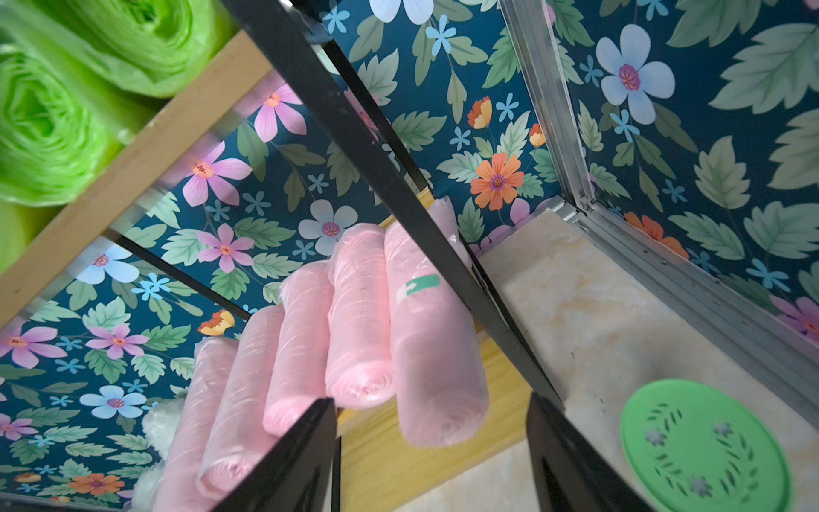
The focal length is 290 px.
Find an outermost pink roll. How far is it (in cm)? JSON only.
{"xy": [436, 354], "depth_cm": 13.7}
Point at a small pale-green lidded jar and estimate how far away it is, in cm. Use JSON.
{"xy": [704, 443], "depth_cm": 15.5}
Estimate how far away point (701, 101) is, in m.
0.225
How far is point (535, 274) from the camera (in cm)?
39.8
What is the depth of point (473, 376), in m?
0.134
